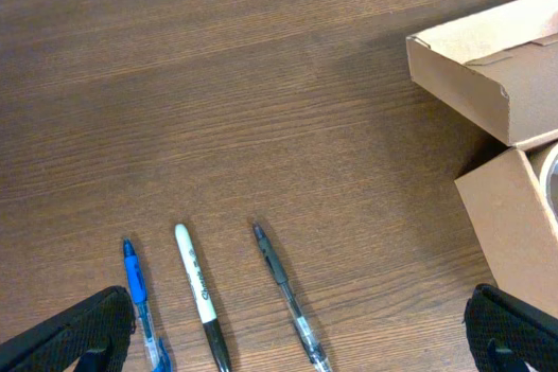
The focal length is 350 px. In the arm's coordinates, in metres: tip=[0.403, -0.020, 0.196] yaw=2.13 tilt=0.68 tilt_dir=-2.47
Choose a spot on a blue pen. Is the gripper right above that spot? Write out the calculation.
Blue pen: pixel (136, 276)
Where the gripper would land: (325, 272)
Error right in the image ≈ -0.163 m
Error up in the image ≈ -0.006 m
Image right, in the arm's axes = (cos(yaw), sin(yaw)) = (cos(2.13), sin(2.13)) = (-0.531, 0.848)
Image up, in the arm's axes = (-sin(yaw), cos(yaw)) = (-0.848, -0.531)
Move = error right × image right + error up × image up = -0.163 × (-0.531, 0.848) + (-0.006) × (-0.848, -0.531) = (0.092, -0.135) m
Goal = tip + move = (0.403, -0.020) + (0.092, -0.135) = (0.495, -0.155) m
Length of the move = √(0.092² + (-0.135)²) = 0.163 m
Lined up (within 0.02 m)? 0.163 ≥ 0.02, so no
